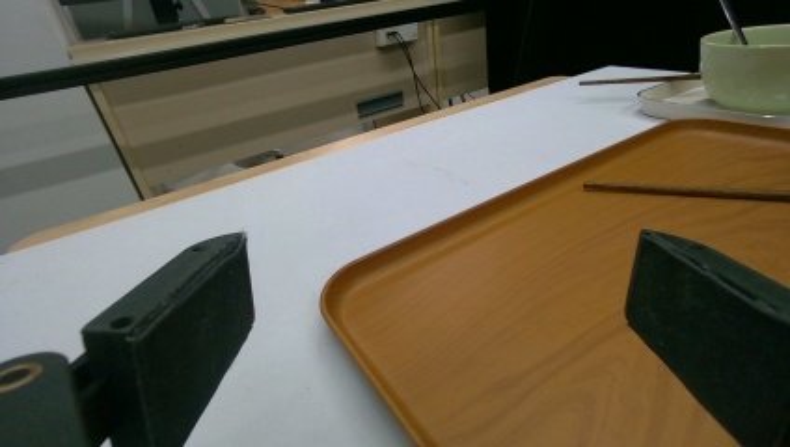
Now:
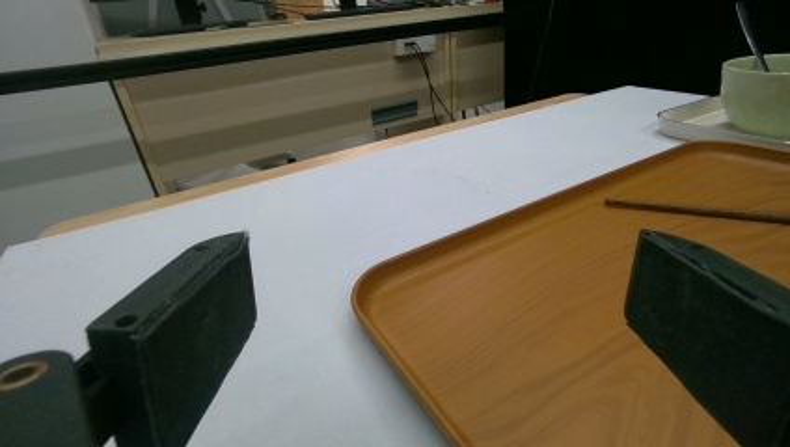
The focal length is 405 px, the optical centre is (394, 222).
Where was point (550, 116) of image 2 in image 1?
[531, 100]
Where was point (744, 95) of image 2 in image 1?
[723, 71]
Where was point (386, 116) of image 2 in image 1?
[372, 108]
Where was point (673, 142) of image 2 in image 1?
[654, 121]
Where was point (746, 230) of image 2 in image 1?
[725, 208]
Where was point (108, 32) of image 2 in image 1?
[83, 35]
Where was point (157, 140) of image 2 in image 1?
[139, 144]
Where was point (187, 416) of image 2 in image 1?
on the gripper
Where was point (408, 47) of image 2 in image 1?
[390, 37]
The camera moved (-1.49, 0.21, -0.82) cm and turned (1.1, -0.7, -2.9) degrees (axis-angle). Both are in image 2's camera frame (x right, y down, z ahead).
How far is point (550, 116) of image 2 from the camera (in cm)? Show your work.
Match in image 1: (531, 100)
Lens distortion: small
With the camera's turn undone = (531, 100) rotated by (-1.1, 0.7, 2.9) degrees = (542, 115)
Parallax in x = 542 - 550 = -8 px, too small to triangulate
Depth by eye ≈ 53.0 cm
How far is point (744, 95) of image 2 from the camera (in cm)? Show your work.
Match in image 1: (723, 71)
Lens distortion: small
With the camera's turn undone = (723, 71) rotated by (-1.1, 0.7, 2.9) degrees = (736, 95)
Parallax in x = 736 - 744 = -8 px, too small to triangulate
Depth by eye ≈ 36.9 cm
